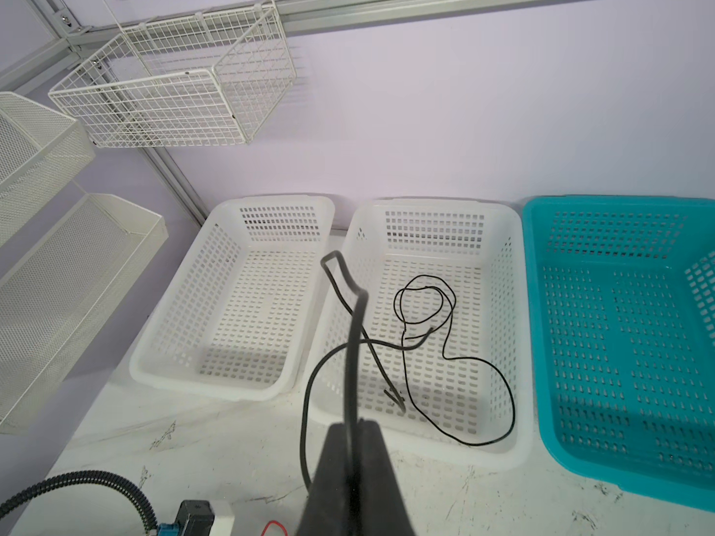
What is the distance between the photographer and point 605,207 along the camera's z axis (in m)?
0.49

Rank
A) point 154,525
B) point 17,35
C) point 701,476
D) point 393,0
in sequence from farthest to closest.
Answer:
point 17,35
point 701,476
point 393,0
point 154,525

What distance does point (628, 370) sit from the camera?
1.494ft

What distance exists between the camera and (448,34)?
1.252 ft

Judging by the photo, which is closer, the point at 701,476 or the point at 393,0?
the point at 393,0

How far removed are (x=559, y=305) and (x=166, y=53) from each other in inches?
27.86

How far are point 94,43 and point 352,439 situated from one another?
697mm

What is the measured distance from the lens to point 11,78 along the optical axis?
440mm

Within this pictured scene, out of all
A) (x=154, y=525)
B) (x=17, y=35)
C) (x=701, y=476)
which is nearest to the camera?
(x=154, y=525)

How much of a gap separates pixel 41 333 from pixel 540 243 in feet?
2.65

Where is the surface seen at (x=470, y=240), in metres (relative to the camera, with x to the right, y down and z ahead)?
(0.194, -0.045, 0.568)

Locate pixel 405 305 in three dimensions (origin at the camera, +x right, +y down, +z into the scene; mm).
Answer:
(81, 58, 565)

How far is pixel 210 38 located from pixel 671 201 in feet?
2.22

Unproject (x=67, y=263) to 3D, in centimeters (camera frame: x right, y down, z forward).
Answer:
(-47.7, -0.8, 52.9)

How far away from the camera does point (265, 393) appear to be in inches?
16.70

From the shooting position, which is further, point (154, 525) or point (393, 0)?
point (393, 0)

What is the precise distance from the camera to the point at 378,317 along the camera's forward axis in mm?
563

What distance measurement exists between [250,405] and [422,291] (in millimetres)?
331

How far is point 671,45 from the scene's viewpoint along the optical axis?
0.34 m

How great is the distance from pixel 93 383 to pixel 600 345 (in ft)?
2.80

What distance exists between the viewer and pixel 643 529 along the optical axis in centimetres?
37.5

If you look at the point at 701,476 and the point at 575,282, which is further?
the point at 575,282

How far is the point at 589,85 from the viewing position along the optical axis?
0.39 meters
